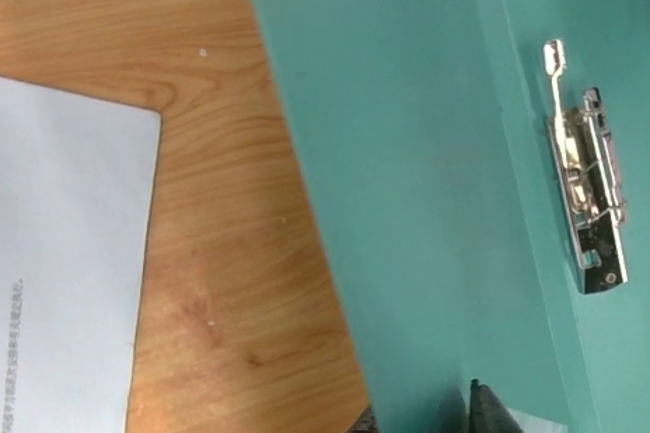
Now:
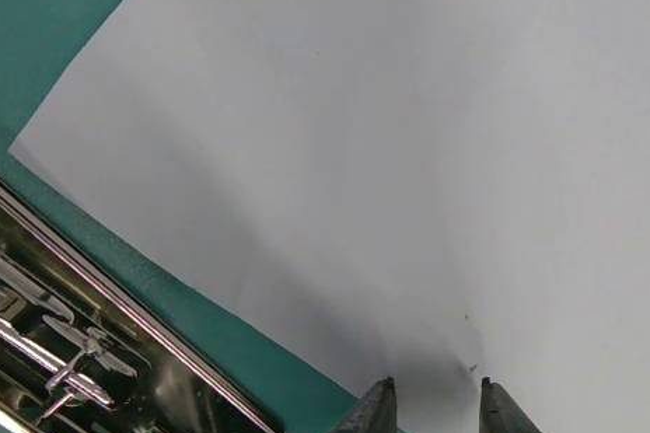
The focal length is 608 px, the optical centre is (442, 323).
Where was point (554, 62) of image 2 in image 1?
out of view
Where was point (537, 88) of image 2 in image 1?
out of view
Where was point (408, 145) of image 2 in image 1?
out of view
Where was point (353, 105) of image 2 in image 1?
out of view
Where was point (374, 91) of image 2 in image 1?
out of view
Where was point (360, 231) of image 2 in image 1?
out of view
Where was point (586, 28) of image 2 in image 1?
out of view
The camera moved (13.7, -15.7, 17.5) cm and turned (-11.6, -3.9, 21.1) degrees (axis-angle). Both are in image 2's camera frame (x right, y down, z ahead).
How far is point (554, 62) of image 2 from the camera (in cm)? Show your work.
Same point in image 1: out of view, so can't triangulate
Depth: about 13.9 cm
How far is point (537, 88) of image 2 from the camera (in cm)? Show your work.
Same point in image 1: out of view, so can't triangulate
Depth: about 14.0 cm
